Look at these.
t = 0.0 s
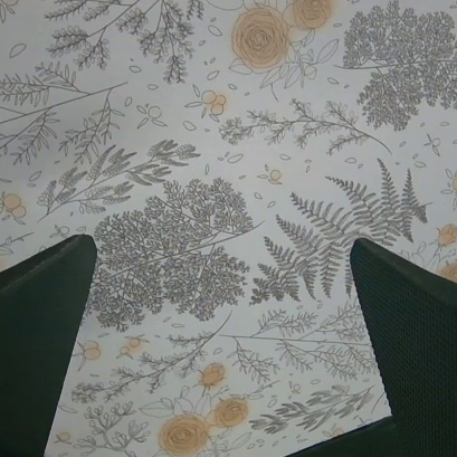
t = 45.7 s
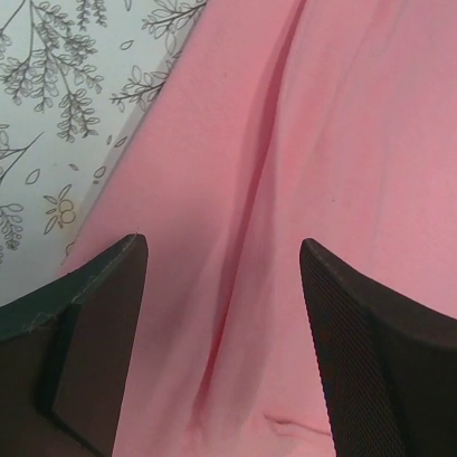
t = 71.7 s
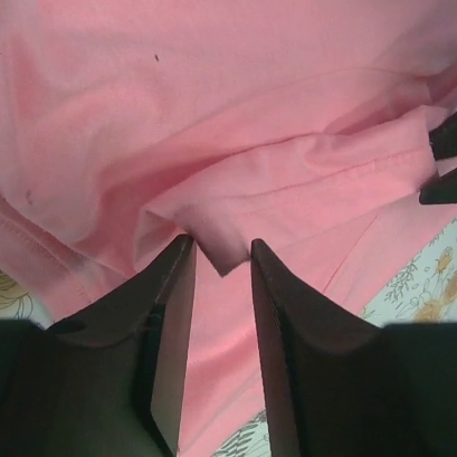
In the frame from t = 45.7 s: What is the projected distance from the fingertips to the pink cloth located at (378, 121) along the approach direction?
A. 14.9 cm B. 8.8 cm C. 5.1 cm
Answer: B
